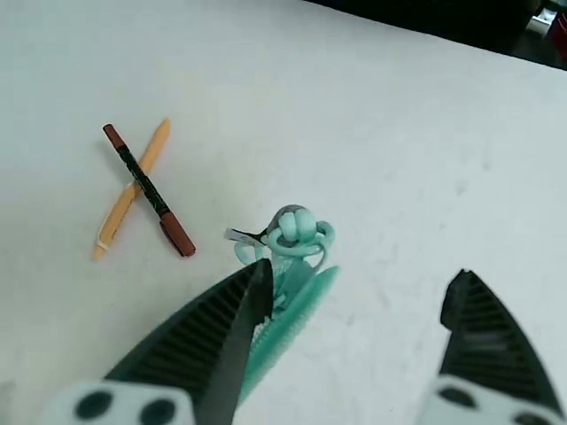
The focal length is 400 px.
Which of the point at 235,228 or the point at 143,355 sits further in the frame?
the point at 235,228

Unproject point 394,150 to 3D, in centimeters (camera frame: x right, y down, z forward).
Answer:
(9.3, -5.6, 36.0)

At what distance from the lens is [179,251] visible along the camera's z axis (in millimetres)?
329

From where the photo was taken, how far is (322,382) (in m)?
0.306

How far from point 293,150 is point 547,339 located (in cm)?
25.9

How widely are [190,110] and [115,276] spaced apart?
0.162 m

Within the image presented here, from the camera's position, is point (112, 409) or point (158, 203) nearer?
point (112, 409)

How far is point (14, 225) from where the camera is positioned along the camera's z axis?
0.341 meters

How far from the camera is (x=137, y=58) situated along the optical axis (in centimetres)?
38.7

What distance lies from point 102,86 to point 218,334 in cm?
35.8

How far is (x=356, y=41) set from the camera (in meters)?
0.392

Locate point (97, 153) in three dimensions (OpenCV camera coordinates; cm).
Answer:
(-17.4, -5.3, 36.0)

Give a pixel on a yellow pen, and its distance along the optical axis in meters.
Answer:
(116,217), 0.337 meters

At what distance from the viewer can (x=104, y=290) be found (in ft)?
1.067

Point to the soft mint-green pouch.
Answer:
(292,310)

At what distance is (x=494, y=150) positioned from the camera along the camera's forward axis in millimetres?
360

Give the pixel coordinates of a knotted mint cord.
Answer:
(297, 232)

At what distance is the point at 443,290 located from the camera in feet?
1.068

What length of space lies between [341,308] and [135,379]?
0.837 ft

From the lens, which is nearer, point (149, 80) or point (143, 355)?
point (143, 355)
